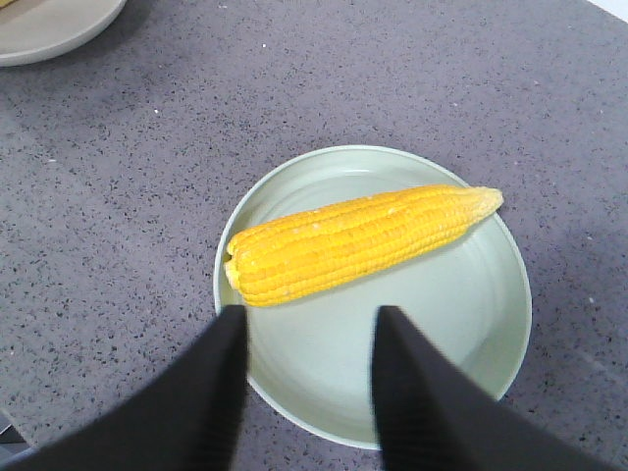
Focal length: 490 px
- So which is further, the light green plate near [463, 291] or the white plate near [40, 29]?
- the white plate
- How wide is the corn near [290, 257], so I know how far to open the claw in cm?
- 4.4 cm
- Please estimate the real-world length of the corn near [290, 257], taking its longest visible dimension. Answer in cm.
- 17.8 cm
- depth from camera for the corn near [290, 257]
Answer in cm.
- 27.2 cm
